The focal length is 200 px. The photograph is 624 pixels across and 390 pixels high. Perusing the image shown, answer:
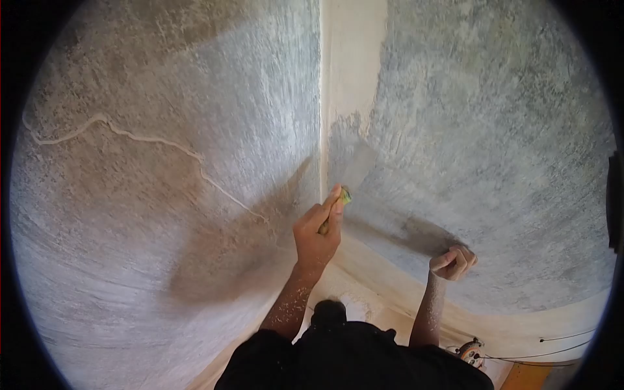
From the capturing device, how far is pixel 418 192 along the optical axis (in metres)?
0.304

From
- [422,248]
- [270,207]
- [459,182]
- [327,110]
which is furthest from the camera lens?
[422,248]

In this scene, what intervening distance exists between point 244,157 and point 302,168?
0.532ft

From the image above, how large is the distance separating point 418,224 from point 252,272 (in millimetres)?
411

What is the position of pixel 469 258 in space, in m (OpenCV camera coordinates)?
(0.275, 0.100, 0.272)

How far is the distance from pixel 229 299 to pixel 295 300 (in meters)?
0.236

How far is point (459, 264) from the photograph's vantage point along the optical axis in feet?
0.910

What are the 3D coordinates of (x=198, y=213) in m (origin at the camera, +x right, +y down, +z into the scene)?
(-0.143, 0.013, 0.211)

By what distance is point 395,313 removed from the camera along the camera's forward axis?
1.316 meters

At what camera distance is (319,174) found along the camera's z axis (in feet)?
1.556

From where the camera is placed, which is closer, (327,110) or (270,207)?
(327,110)

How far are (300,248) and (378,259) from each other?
46.7cm

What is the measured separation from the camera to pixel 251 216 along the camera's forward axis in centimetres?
32.3

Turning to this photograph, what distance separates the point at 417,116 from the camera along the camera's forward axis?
0.663 feet

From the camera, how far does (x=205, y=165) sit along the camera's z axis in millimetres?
184

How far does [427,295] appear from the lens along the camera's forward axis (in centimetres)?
37.7

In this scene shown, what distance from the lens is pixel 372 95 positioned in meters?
0.221

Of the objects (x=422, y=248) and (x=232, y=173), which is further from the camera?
(x=422, y=248)

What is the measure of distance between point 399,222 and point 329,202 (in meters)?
0.195

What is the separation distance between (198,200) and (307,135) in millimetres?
198

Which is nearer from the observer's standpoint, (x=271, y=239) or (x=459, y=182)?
(x=459, y=182)

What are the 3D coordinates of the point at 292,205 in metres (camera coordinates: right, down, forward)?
(-0.053, 0.006, 0.442)

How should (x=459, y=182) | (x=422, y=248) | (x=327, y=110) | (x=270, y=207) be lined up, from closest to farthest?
(x=459, y=182) < (x=327, y=110) < (x=270, y=207) < (x=422, y=248)
